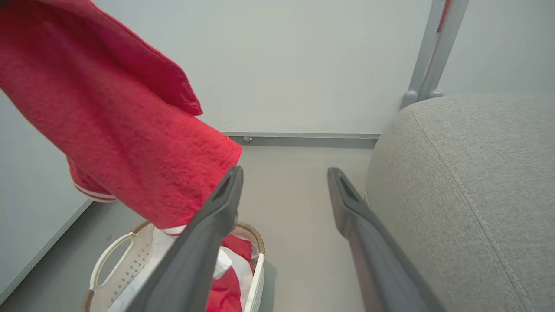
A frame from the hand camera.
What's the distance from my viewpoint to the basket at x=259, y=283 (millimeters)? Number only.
348
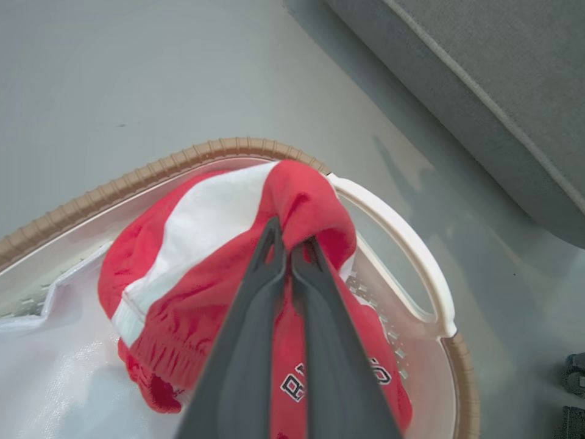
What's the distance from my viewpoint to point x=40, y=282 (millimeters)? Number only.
155
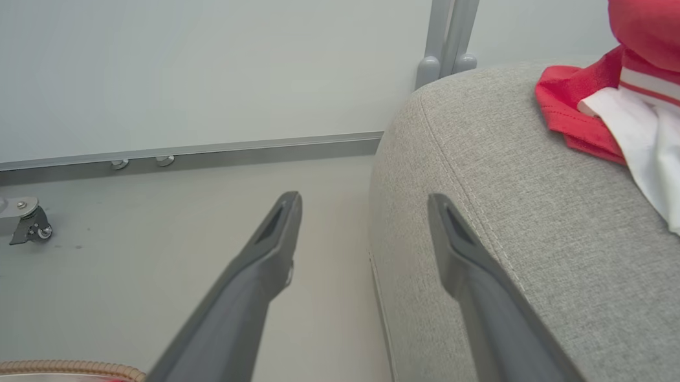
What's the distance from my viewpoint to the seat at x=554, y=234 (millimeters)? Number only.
169
